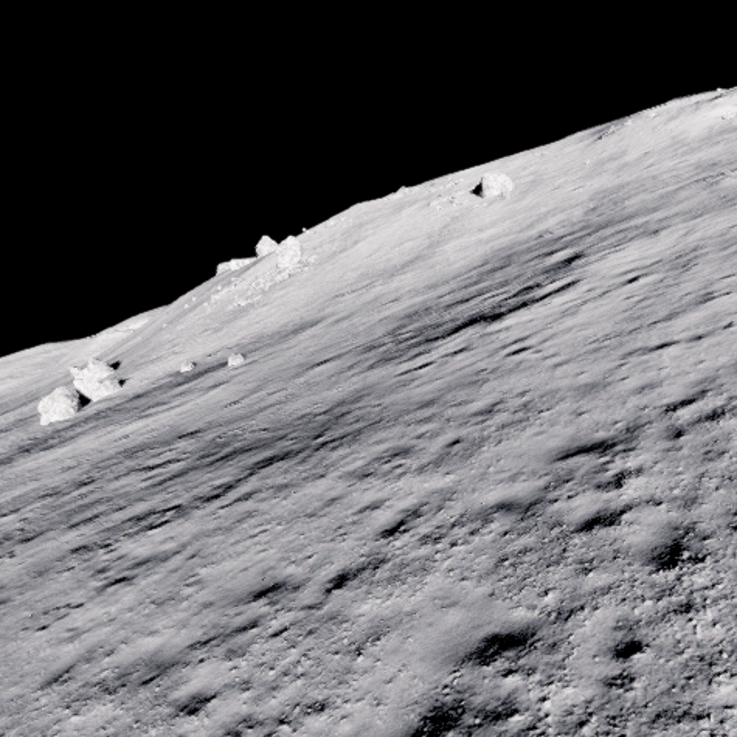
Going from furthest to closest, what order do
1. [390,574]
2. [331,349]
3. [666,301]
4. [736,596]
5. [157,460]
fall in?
[331,349] > [157,460] > [666,301] > [390,574] > [736,596]

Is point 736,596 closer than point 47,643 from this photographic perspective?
Yes

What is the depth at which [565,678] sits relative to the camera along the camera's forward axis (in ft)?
15.1

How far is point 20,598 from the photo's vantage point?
11.4m

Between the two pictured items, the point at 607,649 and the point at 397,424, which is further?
the point at 397,424

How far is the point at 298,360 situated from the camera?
2587 centimetres

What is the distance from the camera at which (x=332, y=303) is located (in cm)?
3999

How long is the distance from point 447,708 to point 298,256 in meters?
56.8

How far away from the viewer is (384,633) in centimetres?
606

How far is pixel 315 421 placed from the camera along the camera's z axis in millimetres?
15266

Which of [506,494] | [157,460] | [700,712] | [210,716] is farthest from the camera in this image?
[157,460]

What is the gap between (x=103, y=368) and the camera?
51682mm

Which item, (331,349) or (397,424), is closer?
(397,424)

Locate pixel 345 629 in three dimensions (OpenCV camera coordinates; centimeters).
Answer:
(-30, 345, 641)

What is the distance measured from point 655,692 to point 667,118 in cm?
5892

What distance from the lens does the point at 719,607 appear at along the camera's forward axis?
4.65 metres

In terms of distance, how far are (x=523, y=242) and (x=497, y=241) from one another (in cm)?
440

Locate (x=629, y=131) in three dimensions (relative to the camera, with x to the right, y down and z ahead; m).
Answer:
(26.80, -24.23, 51.01)

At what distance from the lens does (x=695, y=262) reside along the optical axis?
1567cm

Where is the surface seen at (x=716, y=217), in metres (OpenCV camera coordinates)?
(14.44, -6.21, 20.26)

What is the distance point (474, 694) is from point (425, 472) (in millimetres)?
4931

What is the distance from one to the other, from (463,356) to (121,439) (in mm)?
17439

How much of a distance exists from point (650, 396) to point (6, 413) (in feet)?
220
